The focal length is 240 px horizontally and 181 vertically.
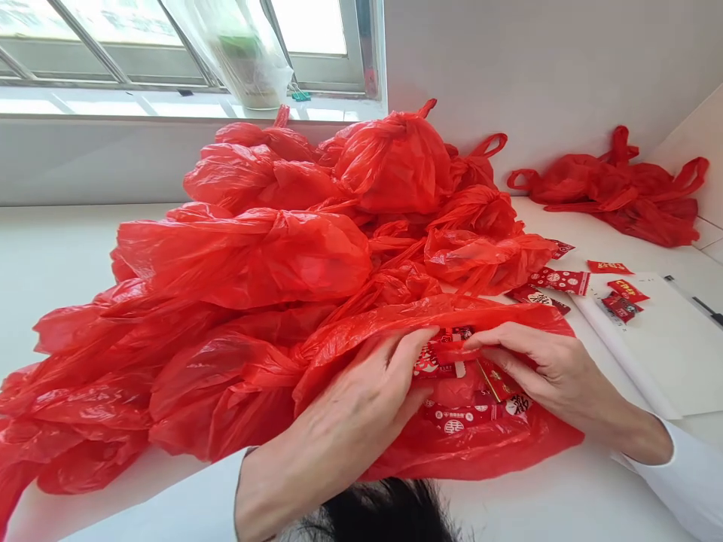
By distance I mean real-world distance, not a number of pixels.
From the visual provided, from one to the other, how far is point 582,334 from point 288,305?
0.339 metres

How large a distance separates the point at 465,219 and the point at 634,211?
340 mm

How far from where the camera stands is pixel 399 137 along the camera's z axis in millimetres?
253

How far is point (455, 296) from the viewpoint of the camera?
0.249 m

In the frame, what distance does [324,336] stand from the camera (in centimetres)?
20.3

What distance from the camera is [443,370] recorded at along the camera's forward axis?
22.3 centimetres

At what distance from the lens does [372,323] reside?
0.190 metres

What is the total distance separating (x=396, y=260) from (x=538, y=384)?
20.4cm

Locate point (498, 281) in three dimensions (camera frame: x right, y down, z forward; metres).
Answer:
(0.176, 0.018, 0.275)

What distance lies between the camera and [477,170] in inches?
13.38

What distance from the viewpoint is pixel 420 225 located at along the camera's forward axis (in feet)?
1.073

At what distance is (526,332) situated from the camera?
15.9 centimetres

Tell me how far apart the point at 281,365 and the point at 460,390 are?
163 mm

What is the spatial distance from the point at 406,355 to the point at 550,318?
14.9 centimetres

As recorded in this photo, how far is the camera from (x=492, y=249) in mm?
236

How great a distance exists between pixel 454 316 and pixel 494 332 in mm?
37

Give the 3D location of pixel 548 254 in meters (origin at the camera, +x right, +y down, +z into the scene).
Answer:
(0.245, -0.029, 0.266)

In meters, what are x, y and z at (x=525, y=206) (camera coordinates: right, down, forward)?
(0.346, -0.184, 0.439)
